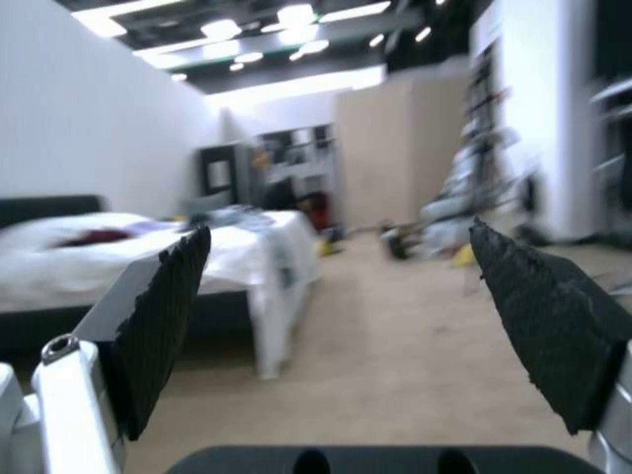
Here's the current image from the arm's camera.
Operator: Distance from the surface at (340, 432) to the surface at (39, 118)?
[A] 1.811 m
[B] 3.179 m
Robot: B
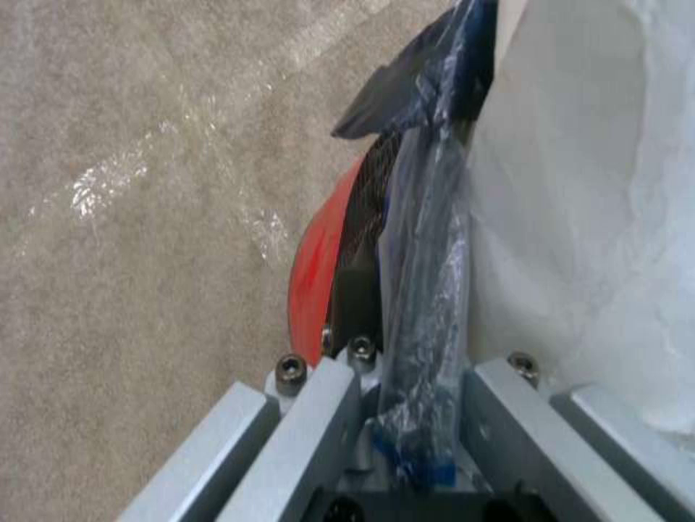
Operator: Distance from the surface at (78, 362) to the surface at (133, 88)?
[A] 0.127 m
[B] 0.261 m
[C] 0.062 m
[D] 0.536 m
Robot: B
